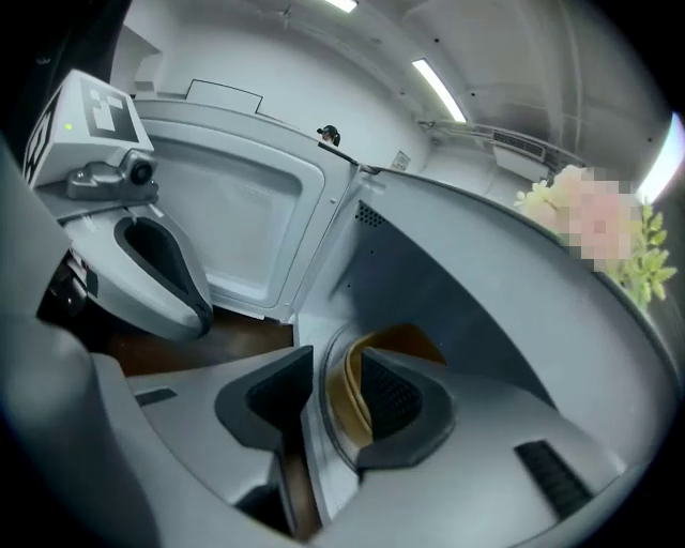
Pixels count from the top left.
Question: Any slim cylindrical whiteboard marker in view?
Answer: No

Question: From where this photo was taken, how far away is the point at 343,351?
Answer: Approx. 20.2 cm

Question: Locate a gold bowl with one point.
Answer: 412,343

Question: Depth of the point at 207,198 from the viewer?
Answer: Approx. 13.5 cm

